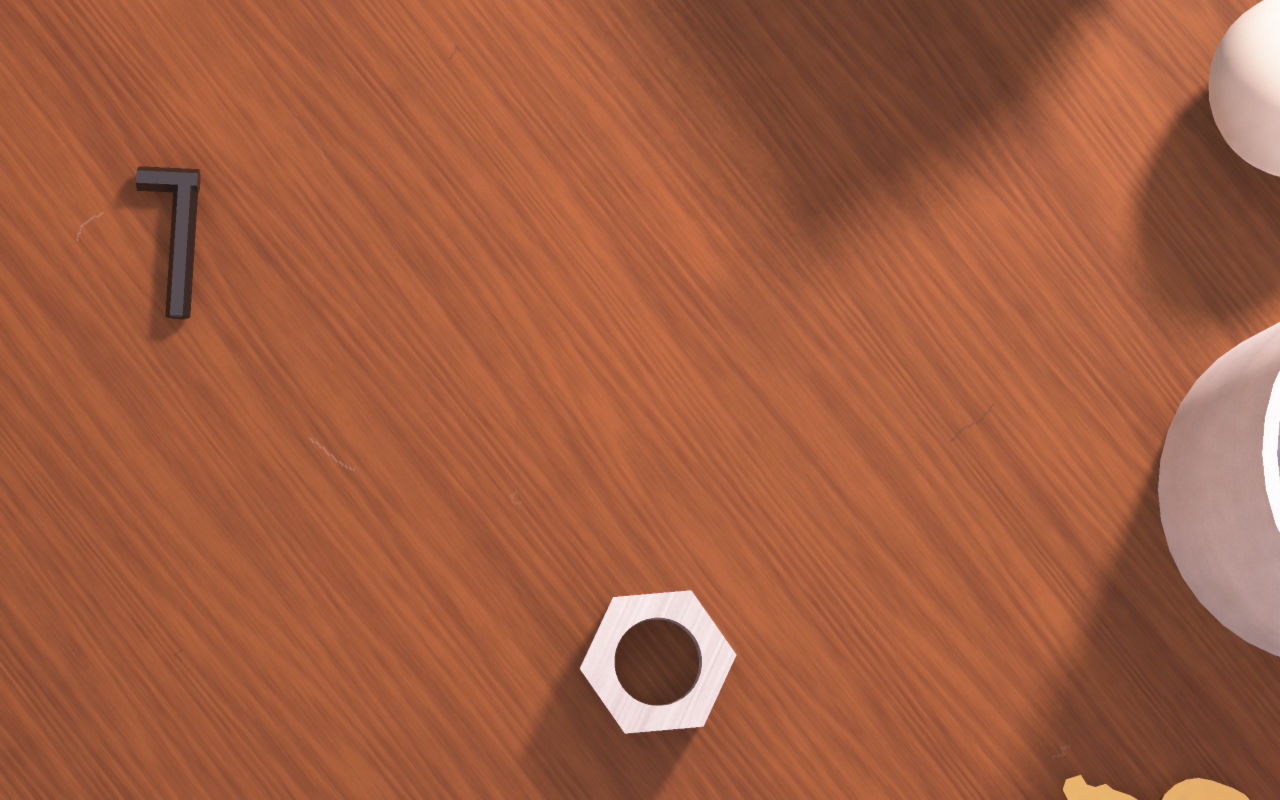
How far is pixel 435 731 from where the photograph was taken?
659 mm

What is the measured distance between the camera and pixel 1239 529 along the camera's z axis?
1.953 feet

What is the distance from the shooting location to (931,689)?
66.3cm

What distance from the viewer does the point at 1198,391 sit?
65.6 centimetres

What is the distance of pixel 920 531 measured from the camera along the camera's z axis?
667mm

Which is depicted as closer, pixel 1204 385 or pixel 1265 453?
pixel 1265 453

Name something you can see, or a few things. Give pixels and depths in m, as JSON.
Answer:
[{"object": "nut", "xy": [706, 646], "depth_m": 0.646}]

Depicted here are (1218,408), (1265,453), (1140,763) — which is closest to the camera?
(1265,453)

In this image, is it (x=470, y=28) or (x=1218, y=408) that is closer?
(x=1218, y=408)

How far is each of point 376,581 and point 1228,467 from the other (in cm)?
20.5

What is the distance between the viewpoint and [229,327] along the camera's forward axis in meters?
0.668

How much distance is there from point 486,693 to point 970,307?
15.1 centimetres

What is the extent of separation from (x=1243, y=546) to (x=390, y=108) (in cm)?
23.2

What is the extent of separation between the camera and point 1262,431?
0.568m

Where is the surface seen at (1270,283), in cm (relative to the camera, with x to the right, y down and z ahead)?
(15.5, -2.9, 67.5)

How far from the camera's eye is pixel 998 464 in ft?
2.194

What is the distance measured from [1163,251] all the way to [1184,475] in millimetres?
65

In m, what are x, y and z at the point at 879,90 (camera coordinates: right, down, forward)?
(0.059, -0.077, 0.678)
